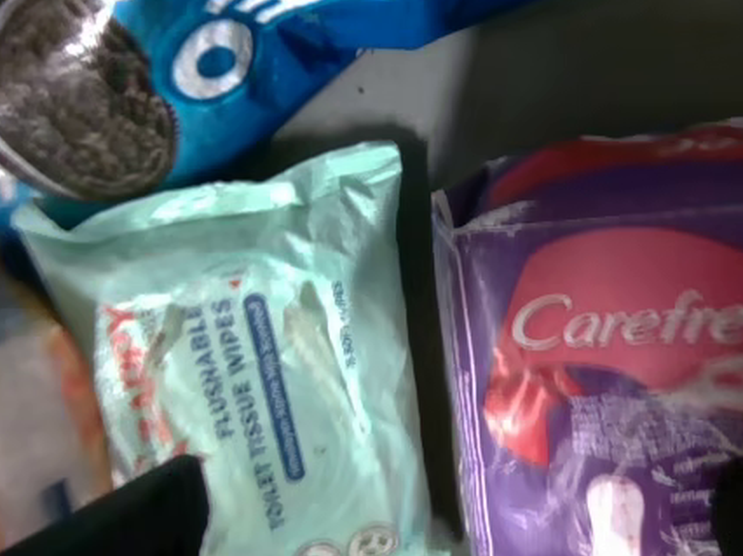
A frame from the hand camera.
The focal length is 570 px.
Where should a robot be, left or right of the Oreo pack at (115, 81), to push it away from the side edge of the picture it's nearest?
=> Left.
Of the two sideways gaps around the packet at (225, 284), is the gap to the left border the smaller one?
=> Yes.
